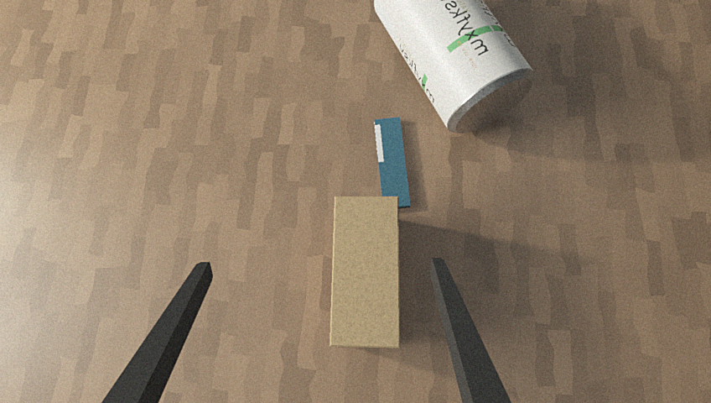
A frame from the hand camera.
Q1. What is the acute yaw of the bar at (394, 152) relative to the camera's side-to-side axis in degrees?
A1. around 86°

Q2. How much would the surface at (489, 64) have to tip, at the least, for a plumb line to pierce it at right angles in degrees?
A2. around 5°

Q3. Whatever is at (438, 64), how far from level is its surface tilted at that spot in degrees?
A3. around 51°

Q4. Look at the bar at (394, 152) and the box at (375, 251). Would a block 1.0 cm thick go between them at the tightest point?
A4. nope

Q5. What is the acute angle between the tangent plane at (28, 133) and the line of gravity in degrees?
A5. around 90°

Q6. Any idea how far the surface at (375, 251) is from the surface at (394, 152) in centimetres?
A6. around 9.8 cm

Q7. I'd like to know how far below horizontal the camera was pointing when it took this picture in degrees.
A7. around 73°

